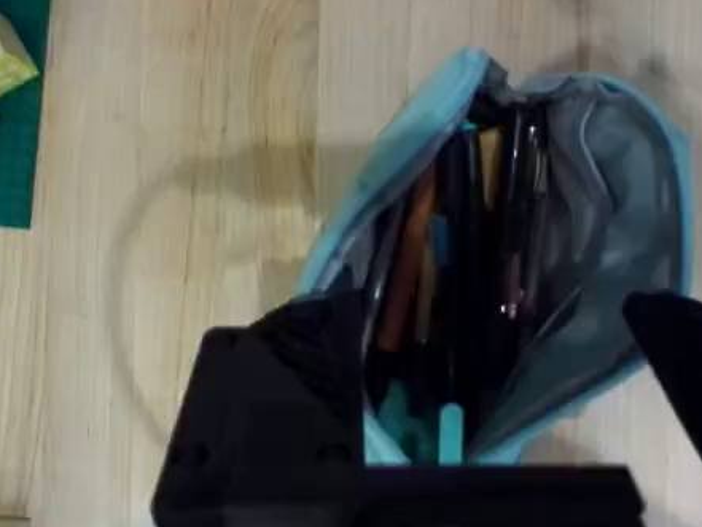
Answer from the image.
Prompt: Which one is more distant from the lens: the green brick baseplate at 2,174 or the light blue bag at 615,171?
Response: The farther one is the green brick baseplate.

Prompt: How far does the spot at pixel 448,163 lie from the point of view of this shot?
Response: It's about 25.2 centimetres away.

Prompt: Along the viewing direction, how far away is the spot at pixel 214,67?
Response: Somewhere near 29.6 centimetres.

